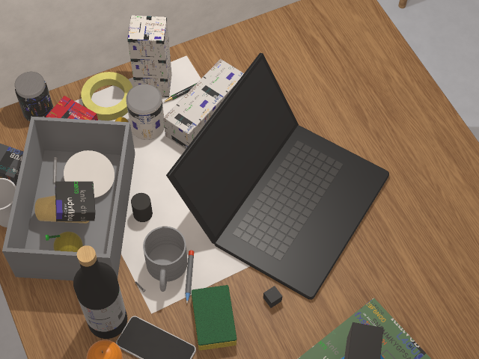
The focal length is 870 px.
From where this photo was taken, how far away is the box @ (150, 52), in feet?

5.9

Of the two, pixel (191, 47) and the marker @ (189, 274), which is closest to the camera?

marker @ (189, 274)

What's the range from the camera to the mug @ (165, 252), in feet?

5.7

Compute the norm of the vector from pixel (147, 347) to the marker @ (189, 274). (Unit: feet)

0.5

Tell me how far it is between the box @ (150, 52) and the mug @ (165, 252). (Unit: feet)

1.4

I'd like the distance from the camera to pixel (282, 358). (Unit: feet)

5.4

